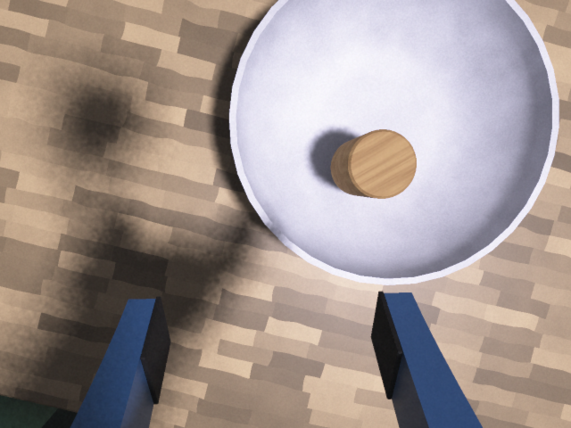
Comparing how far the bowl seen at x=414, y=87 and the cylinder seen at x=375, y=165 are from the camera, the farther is the bowl.
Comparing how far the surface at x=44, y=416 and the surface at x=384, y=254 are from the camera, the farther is the surface at x=44, y=416.
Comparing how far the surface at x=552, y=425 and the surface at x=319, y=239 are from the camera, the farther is the surface at x=552, y=425.
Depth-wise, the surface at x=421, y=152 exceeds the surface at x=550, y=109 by 34 millimetres.
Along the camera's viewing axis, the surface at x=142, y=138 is 233 millimetres out.
